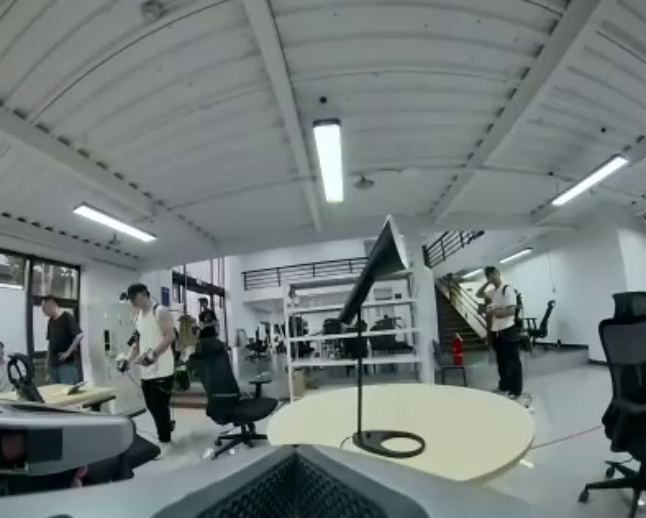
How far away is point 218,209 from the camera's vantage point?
3437 mm

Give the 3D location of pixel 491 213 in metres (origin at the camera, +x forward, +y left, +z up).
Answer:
(4.267, -3.072, 0.940)

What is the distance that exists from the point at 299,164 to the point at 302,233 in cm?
200.6

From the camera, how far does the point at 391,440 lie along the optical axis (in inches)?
24.10

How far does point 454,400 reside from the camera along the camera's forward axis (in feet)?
3.185

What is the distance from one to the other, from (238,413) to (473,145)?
11.963ft

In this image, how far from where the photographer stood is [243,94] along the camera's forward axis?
1829mm

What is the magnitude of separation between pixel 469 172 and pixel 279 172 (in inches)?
90.83

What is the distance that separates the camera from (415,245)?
13.573 feet

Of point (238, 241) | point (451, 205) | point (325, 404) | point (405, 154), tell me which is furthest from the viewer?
point (238, 241)

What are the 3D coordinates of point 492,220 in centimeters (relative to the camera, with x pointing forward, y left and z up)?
(425.3, -310.0, 82.2)

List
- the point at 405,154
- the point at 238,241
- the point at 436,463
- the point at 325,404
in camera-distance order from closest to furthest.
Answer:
the point at 436,463, the point at 325,404, the point at 405,154, the point at 238,241

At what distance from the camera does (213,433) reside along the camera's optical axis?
91.70 inches

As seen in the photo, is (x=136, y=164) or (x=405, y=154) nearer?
(x=136, y=164)

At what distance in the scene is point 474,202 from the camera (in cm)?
394.9

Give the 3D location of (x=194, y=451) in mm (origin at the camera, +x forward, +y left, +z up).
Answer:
(1877, 1357, -1980)

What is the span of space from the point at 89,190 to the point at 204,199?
142.5 centimetres

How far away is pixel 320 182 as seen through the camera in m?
3.194

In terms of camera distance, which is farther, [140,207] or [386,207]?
[386,207]

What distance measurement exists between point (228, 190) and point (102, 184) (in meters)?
1.467

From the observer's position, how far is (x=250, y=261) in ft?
21.525

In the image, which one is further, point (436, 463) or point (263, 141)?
point (263, 141)

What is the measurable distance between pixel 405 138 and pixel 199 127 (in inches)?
78.48
